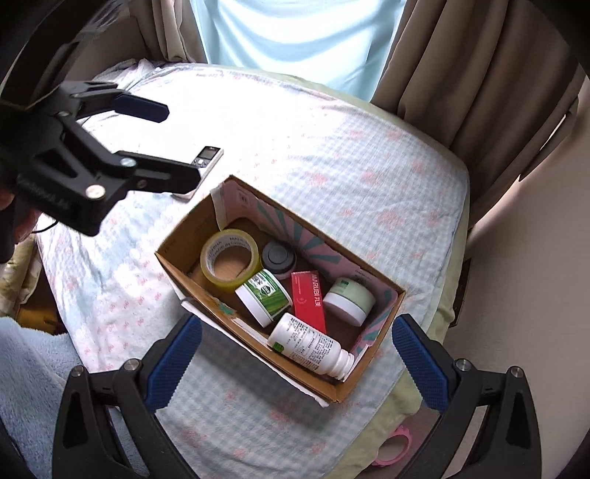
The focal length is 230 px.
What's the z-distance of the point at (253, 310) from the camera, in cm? ~28.6 centimetres
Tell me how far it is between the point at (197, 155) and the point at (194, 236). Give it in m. ~0.250 metres
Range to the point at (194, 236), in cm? ~33.8 centimetres
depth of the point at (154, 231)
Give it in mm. ~402 millimetres
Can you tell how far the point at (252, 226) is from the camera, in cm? ~40.2 centimetres
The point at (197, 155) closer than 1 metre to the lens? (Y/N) Y
